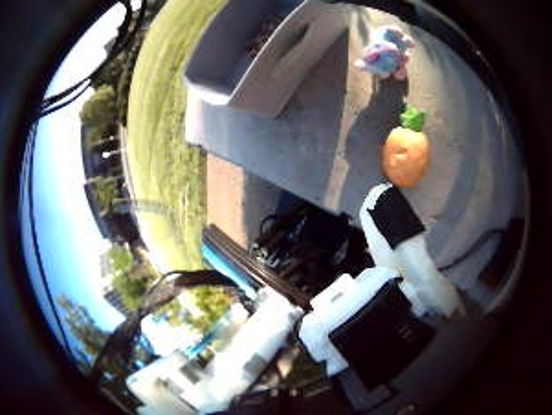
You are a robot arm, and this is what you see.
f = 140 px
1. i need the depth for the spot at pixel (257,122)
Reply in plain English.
35.5 centimeters or so.
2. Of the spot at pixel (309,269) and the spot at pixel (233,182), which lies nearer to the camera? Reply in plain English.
Going with the spot at pixel (309,269).
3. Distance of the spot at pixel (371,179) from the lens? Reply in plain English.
About 26.9 centimeters.
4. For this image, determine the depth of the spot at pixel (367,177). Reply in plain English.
About 27.2 centimeters.
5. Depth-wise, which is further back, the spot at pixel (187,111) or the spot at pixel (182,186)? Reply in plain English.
The spot at pixel (182,186), it's more distant.
